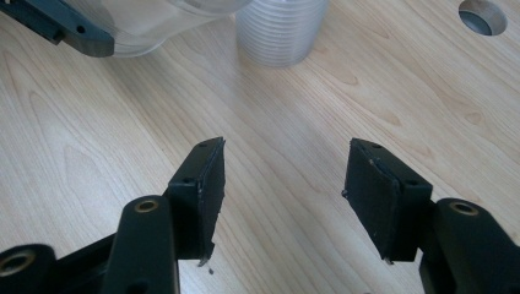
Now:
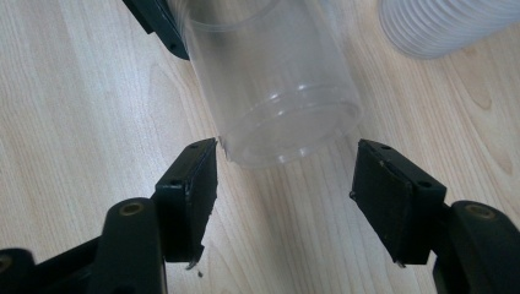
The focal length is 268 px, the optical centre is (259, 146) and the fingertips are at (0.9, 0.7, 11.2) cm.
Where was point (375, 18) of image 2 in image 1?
[241, 52]
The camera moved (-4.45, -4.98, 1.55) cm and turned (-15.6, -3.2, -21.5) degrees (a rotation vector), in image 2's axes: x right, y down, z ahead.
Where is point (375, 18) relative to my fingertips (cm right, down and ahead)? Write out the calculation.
Same point in image 1: (241, 52)
Lens distortion: small
Corrected for the turn = (241, 52) rotated by (15.6, 3.2, 21.5) degrees = (310, -37)
Parallax in x = 310 - 375 = -65 px
Pixels from centre = 310 - 259 = 51 px
Depth = (focal length * move right - pixels from centre * move ahead) / parallax = (268 * (-4.45) - 51 * 1.55) / (-65) = (-1192.6 - 79.05) / (-65) = -1271.65 / (-65) = 19.6 cm
Right of the camera ≈ 8.6 cm
Down from the camera ≈ -9.4 cm
From the fingertips = (right, down, depth) - fingertips = (8.6, -9.4, 19.6) - (0.9, 0.7, 11.2) = (7.7, -10.1, 8.4) cm
Is that point where the fingertips would close? no
